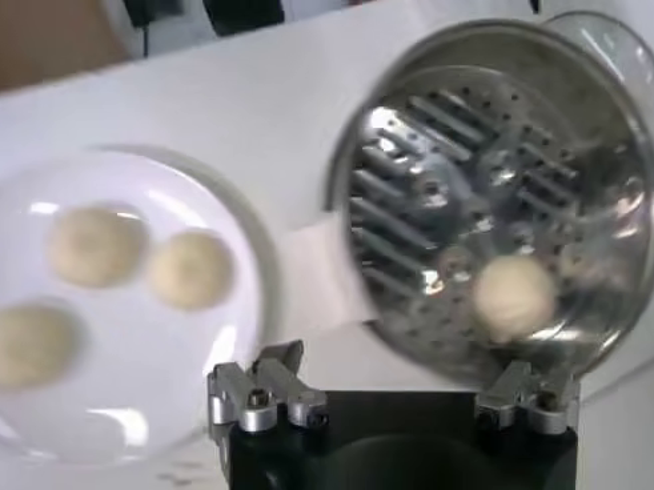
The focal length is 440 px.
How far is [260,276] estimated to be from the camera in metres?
0.51

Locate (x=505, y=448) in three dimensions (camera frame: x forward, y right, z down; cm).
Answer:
(13.1, 5.6, 6.4)

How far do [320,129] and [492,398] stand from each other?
1.436 ft

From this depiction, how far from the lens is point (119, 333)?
48.5 cm

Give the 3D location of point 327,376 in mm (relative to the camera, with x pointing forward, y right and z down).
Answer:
(513, 1, 154)

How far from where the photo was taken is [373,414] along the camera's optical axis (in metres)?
0.15

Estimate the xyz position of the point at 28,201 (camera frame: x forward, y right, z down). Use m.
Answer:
(0.483, -0.310, -0.045)

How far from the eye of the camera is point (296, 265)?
514mm

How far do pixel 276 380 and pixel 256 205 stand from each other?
14.47 inches

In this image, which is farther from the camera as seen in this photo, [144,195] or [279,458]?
[144,195]

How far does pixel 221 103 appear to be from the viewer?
0.52 m

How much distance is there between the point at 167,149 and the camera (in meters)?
0.51

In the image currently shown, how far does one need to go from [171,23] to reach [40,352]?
853 millimetres

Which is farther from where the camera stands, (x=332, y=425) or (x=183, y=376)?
(x=183, y=376)

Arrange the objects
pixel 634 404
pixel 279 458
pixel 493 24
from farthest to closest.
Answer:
pixel 634 404, pixel 493 24, pixel 279 458

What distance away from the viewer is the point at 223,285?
50.0cm

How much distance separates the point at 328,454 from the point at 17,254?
47.3 cm

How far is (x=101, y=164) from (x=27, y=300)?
159mm

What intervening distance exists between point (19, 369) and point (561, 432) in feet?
1.66

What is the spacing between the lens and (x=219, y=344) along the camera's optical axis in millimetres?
495

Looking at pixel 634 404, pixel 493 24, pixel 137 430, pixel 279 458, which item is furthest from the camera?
pixel 634 404

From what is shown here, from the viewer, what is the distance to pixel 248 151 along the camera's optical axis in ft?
1.71

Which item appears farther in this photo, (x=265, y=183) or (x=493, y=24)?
(x=265, y=183)
